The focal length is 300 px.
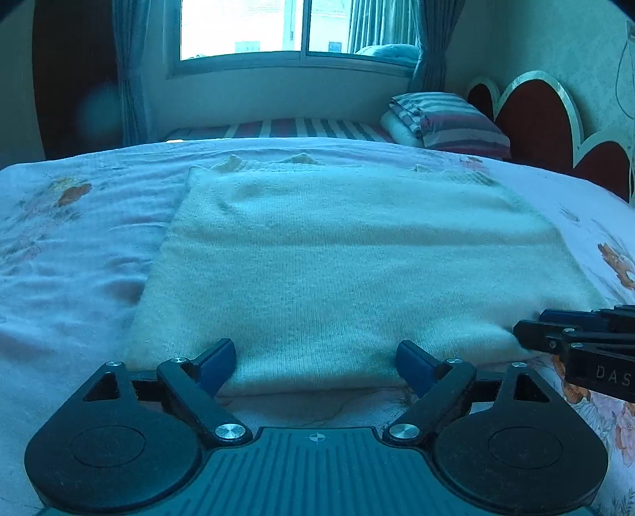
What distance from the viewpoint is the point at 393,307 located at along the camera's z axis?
0.186 m

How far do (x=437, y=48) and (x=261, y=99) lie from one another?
3.938 feet

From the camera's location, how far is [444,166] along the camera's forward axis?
1.361 feet

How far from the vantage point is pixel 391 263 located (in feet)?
0.704

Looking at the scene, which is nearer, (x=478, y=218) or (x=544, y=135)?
(x=478, y=218)

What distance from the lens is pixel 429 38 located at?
1331mm

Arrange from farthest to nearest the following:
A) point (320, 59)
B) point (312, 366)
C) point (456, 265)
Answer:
point (320, 59)
point (456, 265)
point (312, 366)

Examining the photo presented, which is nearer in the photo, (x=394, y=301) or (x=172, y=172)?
(x=394, y=301)

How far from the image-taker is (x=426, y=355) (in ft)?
0.410

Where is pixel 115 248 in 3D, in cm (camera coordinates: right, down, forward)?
(-18.3, -2.5, 22.2)

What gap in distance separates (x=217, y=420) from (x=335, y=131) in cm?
172.5

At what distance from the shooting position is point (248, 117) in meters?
1.696

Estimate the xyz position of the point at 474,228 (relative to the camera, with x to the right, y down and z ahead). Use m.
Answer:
(0.143, -0.044, 0.245)

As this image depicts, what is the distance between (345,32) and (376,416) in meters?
3.407

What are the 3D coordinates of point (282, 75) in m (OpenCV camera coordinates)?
(-0.228, -1.261, 1.552)

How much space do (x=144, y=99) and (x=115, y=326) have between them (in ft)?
6.356

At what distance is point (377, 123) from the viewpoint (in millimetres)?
1787

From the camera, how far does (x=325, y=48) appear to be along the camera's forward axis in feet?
7.814

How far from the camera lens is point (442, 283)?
0.200 meters

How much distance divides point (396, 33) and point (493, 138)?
2.179 meters

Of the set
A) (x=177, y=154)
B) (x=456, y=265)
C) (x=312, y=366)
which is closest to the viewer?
(x=312, y=366)

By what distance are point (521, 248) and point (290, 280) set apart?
8.36 inches

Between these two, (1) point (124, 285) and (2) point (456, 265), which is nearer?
(1) point (124, 285)
